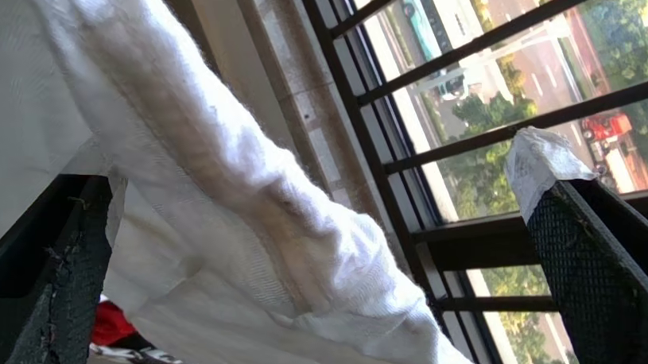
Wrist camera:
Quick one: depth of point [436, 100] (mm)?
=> Roughly 867 mm from the viewpoint.
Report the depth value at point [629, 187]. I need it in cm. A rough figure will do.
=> About 70 cm.
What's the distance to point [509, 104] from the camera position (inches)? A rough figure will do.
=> That's 31 in.
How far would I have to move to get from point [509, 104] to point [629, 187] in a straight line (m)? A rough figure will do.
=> roughly 0.19 m
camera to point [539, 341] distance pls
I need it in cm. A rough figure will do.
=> Depth: 87 cm.
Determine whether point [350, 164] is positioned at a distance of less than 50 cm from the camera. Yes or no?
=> No.
